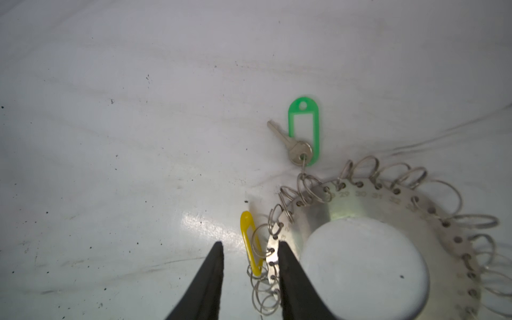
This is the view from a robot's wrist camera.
**How much farther forward along the tool axis is the green tag located at (303, 132) than the fingertips (cm)?**
6.7

**Find how much the green tag located at (303, 132) is above or below the end effector axis, per the wrist camera. Answer in cm. Use signs: + is up.**
3.7

**In the robot's wrist image, does the tool tip move up or down to aim at the silvery key located at (292, 144)?**
up

**how far is the hand from the yellow tag located at (251, 243) at the finger tips
Answer in cm.**
6.0

**Along the approach direction, how far must the gripper still advance to reach the silvery key located at (292, 144) (cm)?**
6.6

**Tell me the sideways distance I'd have to cover to line up with the silvery key located at (292, 144). Answer in cm. Count right as positive.**
3.6

**Give the lateral move that would center the gripper on the green tag located at (303, 132). Answer in cm. Positive means right.**
4.4

